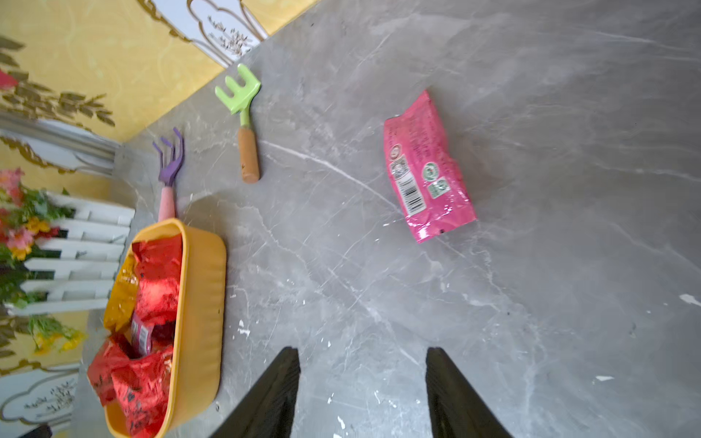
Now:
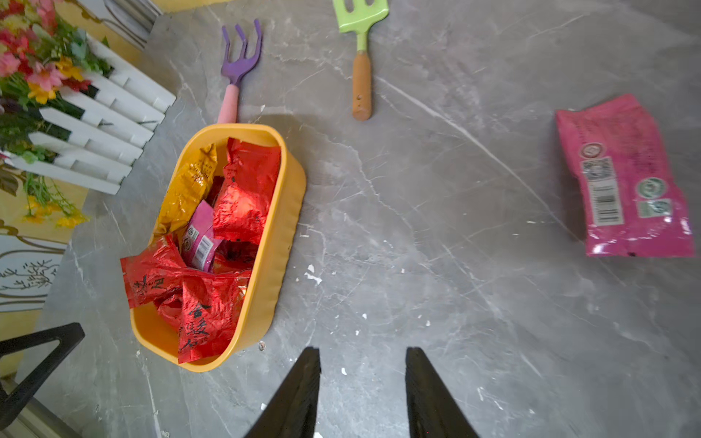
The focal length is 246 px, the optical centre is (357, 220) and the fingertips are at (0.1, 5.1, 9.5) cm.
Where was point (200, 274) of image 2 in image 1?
[128, 363]
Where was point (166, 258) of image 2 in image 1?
[113, 356]
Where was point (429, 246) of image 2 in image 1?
[318, 273]
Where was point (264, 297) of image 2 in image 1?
[199, 363]
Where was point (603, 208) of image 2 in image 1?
[411, 199]
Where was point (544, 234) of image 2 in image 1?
[397, 231]
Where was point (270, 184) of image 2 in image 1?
[176, 267]
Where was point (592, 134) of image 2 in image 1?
[396, 137]
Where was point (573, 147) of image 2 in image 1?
[386, 152]
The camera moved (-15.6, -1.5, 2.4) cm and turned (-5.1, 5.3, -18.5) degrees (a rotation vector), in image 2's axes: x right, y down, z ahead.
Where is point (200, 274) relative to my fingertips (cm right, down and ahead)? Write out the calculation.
In image 1: (128, 363)
Lens distortion: small
Without the rotation = (128, 363) rotated by (5.1, -5.3, 18.5) degrees = (57, 261)
Parallax in x = 57 - 200 = -143 px
Pixels from centre = 57 - 357 = -300 px
Depth = (focal length * move right - pixels from centre * move ahead) / parallax = (246 * (-15.6) - (-300) * 2.4) / (-143) = (-3837.6 - (-720)) / (-143) = -3117.6 / (-143) = 21.8 cm
Right of the camera ≈ -14.0 cm
Down from the camera ≈ 4.5 cm
Offset = (right, down, depth) - fingertips = (-14.0, 4.5, 21.8) - (0.1, 5.1, 9.5) = (-14.1, -0.6, 12.3) cm
If I closed now, would that point be between the fingertips? no
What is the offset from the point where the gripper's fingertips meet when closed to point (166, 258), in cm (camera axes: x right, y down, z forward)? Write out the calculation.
In image 1: (113, 356)
Lens distortion: small
Without the rotation = (113, 356) rotated by (5.1, -5.3, 18.5) degrees = (41, 249)
Parallax in x = 41 - 166 = -125 px
Pixels from centre = 41 - 357 = -316 px
Depth = (focal length * move right - pixels from centre * move ahead) / parallax = (246 * (-15.6) - (-316) * 2.4) / (-125) = (-3837.6 - (-758.4)) / (-125) = -3079.2 / (-125) = 24.6 cm
Right of the camera ≈ -19.2 cm
Down from the camera ≈ 3.6 cm
Offset = (right, down, depth) - fingertips = (-19.2, 3.6, 24.6) - (0.1, 5.1, 9.5) = (-19.3, -1.5, 15.1) cm
If I closed now, would that point be between the fingertips? no
